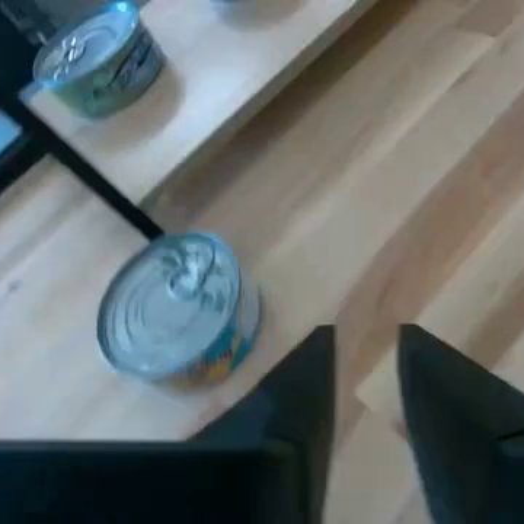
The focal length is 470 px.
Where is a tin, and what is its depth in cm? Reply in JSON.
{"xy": [178, 320], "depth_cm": 24.5}
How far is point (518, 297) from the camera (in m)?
0.230
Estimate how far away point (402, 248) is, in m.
0.264
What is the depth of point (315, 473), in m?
0.064
